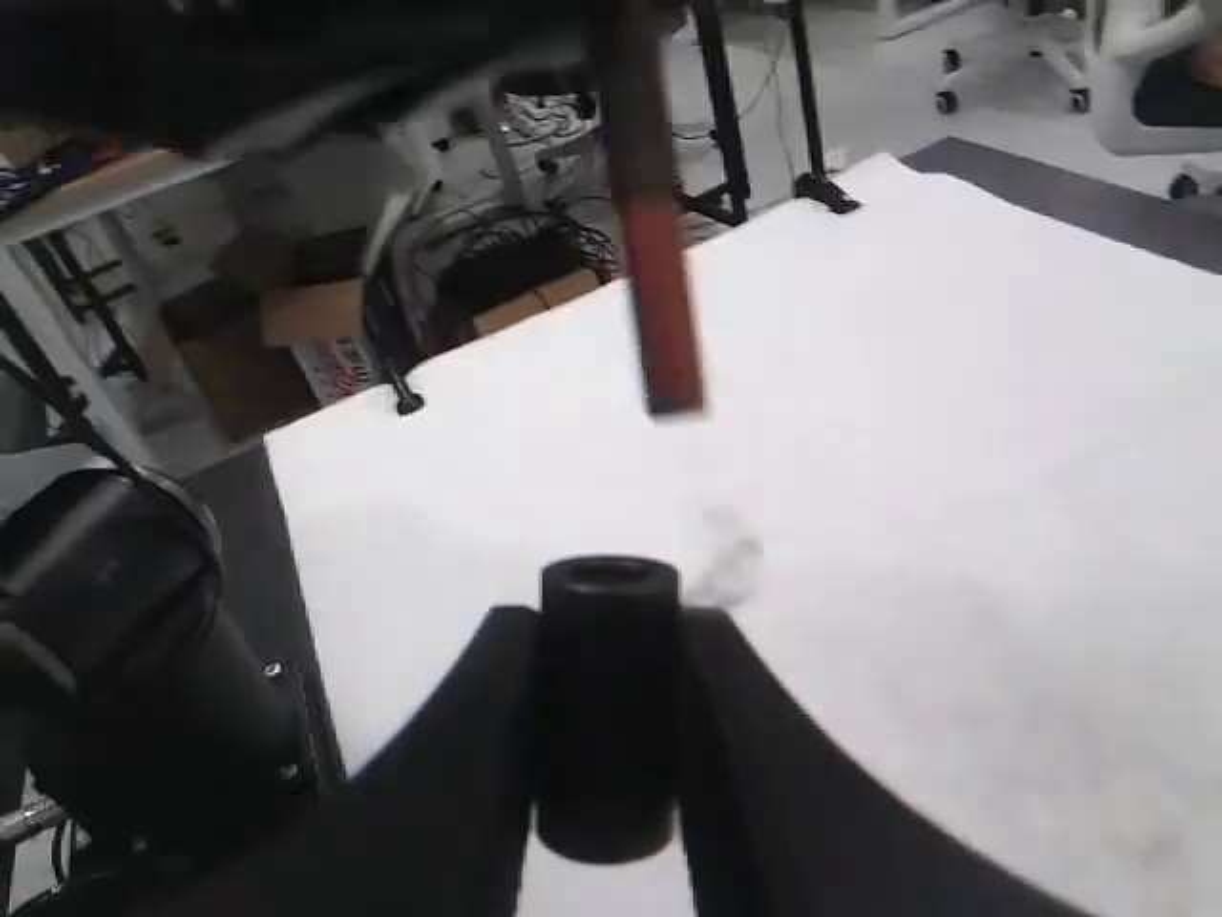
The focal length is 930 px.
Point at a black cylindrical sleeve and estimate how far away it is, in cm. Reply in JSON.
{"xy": [606, 726], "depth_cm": 10.9}
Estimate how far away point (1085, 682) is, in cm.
39.8
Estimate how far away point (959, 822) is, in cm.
36.2
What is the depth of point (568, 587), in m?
0.110
